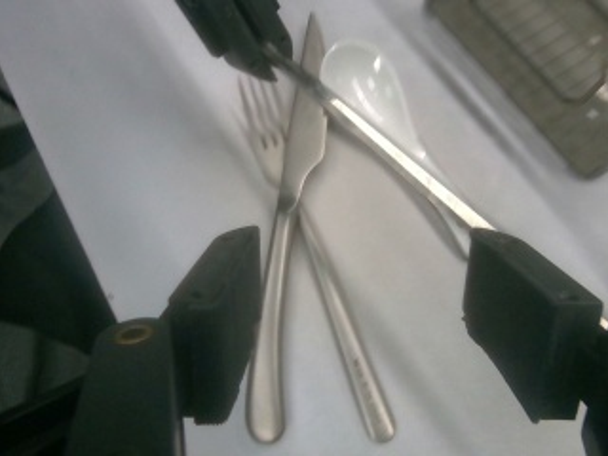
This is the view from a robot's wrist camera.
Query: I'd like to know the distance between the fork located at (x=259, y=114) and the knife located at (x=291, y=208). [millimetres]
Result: approx. 63 millimetres
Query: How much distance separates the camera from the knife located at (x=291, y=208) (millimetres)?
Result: approx. 211 millimetres
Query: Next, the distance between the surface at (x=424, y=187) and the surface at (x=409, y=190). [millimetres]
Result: approx. 9 millimetres
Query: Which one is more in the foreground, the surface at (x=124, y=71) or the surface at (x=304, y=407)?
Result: the surface at (x=304, y=407)
